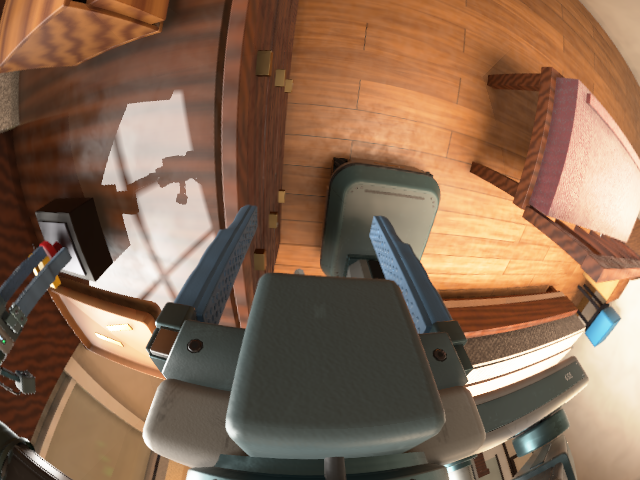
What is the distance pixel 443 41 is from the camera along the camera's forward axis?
73.1 centimetres

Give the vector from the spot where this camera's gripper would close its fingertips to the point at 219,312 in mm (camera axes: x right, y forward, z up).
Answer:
(-38, -77, -44)

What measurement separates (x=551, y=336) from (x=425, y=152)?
1.594 m

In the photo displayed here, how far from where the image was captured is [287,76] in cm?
73.6

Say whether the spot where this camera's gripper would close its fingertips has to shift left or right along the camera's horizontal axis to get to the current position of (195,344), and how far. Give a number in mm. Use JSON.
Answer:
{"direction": "left", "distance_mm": 29}

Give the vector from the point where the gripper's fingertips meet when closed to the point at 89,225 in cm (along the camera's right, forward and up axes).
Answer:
(-36.8, 9.3, 1.0)

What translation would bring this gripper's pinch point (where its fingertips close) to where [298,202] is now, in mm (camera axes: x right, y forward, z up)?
(-100, 973, 166)

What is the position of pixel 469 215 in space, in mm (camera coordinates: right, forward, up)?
(852, 1187, 140)

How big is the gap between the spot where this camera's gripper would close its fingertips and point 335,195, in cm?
74.7

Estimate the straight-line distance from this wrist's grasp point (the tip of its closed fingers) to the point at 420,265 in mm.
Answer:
81

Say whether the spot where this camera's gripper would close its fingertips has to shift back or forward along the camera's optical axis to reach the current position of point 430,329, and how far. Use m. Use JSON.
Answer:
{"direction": "back", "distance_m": 0.087}

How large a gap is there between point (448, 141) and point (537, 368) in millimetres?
1881

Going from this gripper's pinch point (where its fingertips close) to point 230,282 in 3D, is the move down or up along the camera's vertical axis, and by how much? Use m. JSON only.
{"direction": "down", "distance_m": 0.034}

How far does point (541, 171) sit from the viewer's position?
1.949 ft

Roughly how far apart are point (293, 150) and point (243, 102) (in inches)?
32.00

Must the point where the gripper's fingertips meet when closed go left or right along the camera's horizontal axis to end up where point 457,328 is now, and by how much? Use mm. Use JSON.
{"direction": "right", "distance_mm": 56}

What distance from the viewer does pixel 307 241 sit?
1253 millimetres

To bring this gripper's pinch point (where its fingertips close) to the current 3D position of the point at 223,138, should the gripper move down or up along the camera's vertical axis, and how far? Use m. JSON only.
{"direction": "up", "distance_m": 0.101}

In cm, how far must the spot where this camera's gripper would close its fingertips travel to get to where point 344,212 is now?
73.4

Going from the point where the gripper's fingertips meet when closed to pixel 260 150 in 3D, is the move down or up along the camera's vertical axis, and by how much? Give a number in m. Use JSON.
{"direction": "up", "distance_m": 0.187}
